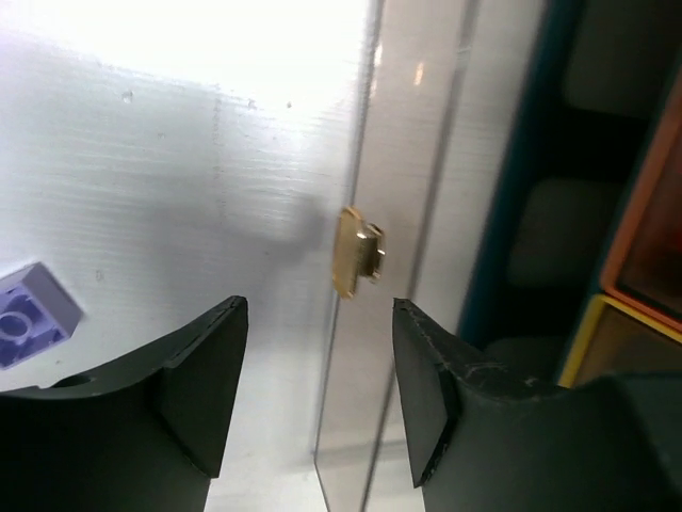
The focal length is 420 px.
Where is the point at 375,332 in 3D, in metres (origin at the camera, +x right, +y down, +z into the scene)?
(0.026, 0.044, 0.255)

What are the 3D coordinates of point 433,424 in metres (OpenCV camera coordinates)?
(0.021, 0.034, 0.087)

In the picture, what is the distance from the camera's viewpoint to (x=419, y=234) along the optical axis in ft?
0.778

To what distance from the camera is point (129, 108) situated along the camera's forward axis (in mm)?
174

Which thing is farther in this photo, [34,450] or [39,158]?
[39,158]

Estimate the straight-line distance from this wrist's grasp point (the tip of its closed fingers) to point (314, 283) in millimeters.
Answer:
81

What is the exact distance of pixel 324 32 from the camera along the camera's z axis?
184 mm

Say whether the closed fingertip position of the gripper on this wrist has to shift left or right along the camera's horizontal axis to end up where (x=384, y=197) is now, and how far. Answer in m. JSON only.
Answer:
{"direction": "right", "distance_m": 0.032}

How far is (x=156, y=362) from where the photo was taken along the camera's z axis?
86 millimetres

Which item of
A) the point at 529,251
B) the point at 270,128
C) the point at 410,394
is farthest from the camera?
the point at 529,251

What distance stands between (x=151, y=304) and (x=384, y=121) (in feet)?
0.484

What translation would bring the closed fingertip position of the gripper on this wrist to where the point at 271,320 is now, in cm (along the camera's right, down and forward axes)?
(-2.9, 1.7, 8.2)

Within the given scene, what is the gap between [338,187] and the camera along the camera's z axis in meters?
0.213

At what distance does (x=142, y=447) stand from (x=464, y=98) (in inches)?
8.22

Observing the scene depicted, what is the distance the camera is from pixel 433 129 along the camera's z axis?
0.215 metres

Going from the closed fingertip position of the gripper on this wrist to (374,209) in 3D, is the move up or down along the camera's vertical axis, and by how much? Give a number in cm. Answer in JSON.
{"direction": "up", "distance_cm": 4.4}

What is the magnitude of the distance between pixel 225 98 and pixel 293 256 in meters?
0.083

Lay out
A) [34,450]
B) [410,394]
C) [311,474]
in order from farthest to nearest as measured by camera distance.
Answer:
1. [311,474]
2. [410,394]
3. [34,450]

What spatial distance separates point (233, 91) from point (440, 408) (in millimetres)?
158

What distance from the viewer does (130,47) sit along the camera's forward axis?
6.52 inches

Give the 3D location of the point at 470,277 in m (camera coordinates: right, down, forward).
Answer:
(0.085, 0.011, 0.259)

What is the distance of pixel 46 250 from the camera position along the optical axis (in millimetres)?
185

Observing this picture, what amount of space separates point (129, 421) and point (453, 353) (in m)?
0.065

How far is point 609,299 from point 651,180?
4.8 cm

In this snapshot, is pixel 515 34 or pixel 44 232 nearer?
pixel 44 232

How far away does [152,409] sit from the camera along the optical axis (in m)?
0.074

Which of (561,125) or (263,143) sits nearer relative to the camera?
(263,143)
